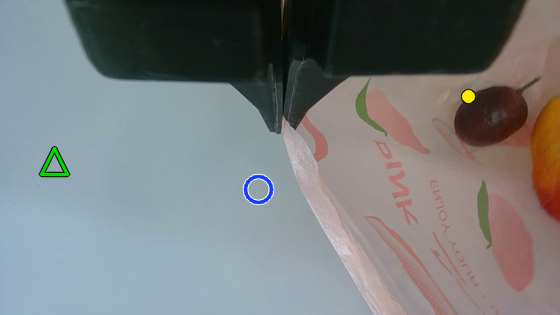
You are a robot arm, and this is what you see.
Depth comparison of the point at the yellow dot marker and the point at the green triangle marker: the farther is the point at the green triangle marker.
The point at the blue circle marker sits 39 centimeters from the camera.
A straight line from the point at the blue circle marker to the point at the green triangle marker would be 26 centimeters long.
